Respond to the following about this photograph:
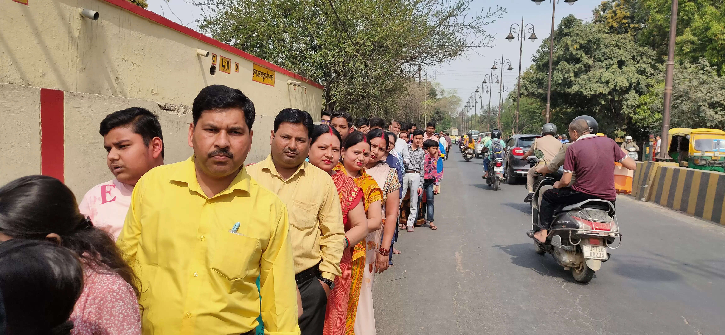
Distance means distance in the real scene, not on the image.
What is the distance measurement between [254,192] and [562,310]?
3918 mm

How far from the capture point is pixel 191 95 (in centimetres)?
765

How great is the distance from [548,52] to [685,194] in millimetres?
24745

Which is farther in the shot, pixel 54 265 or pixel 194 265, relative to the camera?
pixel 194 265

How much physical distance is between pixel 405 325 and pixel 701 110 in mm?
25806

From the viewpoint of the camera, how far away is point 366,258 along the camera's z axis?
3.91 metres

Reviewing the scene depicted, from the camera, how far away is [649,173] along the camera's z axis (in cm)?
1261

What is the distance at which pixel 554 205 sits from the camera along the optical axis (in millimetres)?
6184

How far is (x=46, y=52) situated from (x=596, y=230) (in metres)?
5.79

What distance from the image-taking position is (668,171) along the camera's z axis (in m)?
11.7

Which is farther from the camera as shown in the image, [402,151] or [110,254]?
[402,151]

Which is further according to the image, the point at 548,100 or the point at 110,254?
the point at 548,100

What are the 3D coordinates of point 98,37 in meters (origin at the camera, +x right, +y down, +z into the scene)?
(-2.83, -1.39, 5.38)

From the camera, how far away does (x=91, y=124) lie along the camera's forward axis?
497cm

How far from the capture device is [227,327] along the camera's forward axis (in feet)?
6.00

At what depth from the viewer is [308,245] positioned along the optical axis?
2.76m

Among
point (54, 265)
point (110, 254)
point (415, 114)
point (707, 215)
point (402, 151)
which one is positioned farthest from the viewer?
point (415, 114)

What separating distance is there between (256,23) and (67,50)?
9217 mm

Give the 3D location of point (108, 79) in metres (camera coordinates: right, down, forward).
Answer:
(-2.81, -0.97, 5.55)

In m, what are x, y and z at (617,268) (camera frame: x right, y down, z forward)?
(3.19, 1.27, 6.29)

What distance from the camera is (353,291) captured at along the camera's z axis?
359 cm

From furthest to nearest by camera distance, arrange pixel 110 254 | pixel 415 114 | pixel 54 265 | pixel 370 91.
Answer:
1. pixel 415 114
2. pixel 370 91
3. pixel 110 254
4. pixel 54 265

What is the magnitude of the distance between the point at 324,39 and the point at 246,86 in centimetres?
452
